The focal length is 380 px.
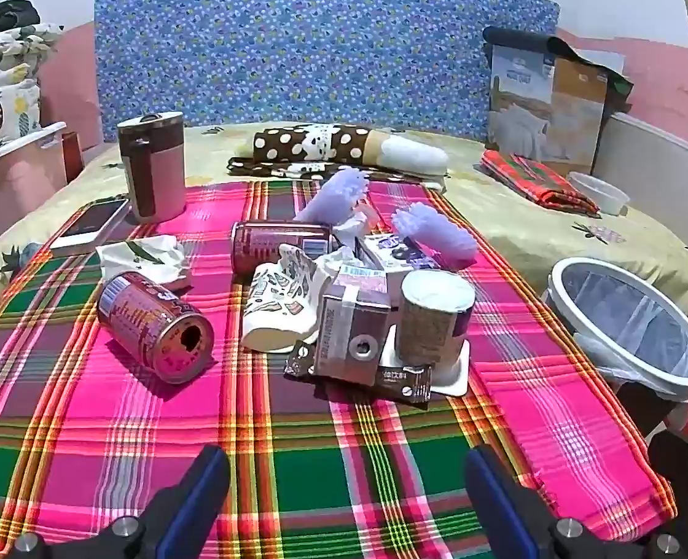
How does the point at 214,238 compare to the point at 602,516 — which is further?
the point at 214,238

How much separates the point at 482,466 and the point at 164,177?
453 millimetres

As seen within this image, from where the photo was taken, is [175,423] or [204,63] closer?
[175,423]

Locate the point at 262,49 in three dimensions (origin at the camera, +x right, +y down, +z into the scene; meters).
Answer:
(-0.309, -0.919, 1.268)

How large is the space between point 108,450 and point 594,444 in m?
0.31

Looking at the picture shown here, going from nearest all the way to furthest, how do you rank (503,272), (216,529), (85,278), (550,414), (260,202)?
1. (216,529)
2. (550,414)
3. (85,278)
4. (503,272)
5. (260,202)

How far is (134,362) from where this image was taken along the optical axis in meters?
0.24

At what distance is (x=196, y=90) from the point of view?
130.6cm

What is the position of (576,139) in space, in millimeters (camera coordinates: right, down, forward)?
(860, -575, 1174)

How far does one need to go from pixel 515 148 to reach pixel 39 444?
1589 millimetres

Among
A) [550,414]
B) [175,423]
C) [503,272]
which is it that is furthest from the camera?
[503,272]

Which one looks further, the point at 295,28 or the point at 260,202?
the point at 295,28

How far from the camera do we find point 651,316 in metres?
0.41

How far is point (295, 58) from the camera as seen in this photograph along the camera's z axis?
51.43 inches

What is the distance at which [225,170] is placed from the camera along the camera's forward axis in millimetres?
880

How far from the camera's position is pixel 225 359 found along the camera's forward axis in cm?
24.8

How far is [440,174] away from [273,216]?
50.9 centimetres

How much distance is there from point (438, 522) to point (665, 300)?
0.48 m

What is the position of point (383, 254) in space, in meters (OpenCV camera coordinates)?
(0.033, -0.022, 0.319)

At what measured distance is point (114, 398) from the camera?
205mm

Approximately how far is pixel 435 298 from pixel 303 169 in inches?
28.14

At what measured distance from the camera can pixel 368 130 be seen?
85.6 centimetres

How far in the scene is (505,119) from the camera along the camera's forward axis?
1.35 metres
